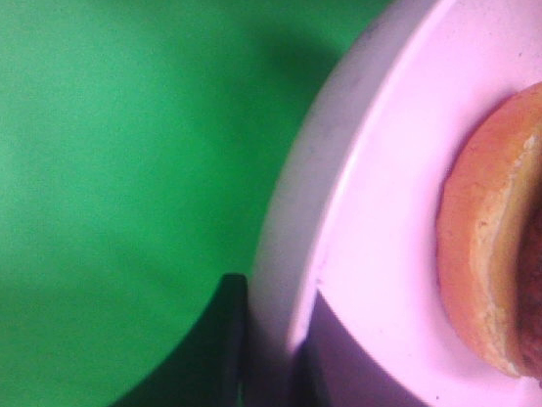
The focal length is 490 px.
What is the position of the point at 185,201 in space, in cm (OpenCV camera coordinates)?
(-3.5, -0.1, 20.0)

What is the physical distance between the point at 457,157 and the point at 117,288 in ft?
0.437

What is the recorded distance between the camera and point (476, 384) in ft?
0.583

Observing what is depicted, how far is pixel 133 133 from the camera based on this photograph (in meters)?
0.176

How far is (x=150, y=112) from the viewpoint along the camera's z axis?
0.178 m

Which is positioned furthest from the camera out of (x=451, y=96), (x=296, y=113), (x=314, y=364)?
(x=296, y=113)

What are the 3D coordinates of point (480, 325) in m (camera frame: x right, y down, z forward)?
(0.065, 0.037, 0.154)

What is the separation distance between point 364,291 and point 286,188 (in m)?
0.060

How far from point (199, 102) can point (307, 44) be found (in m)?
0.063

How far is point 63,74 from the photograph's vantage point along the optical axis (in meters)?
0.155

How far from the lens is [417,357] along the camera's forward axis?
0.164 m

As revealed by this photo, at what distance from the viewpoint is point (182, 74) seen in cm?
18.3

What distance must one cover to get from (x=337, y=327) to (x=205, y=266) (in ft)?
0.436

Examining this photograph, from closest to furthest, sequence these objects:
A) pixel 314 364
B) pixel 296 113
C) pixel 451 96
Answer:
pixel 314 364
pixel 451 96
pixel 296 113

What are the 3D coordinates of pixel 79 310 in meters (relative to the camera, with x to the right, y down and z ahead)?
(-0.071, 0.039, 0.182)

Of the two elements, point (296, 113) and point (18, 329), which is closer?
point (18, 329)

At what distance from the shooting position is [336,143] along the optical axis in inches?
3.63

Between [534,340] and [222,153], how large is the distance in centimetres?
13.0

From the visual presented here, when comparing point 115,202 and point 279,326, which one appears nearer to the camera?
point 279,326

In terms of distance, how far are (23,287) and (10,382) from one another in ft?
0.114

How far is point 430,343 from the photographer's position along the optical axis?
167mm

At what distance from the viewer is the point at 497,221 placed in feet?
0.486

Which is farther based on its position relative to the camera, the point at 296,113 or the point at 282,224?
the point at 296,113
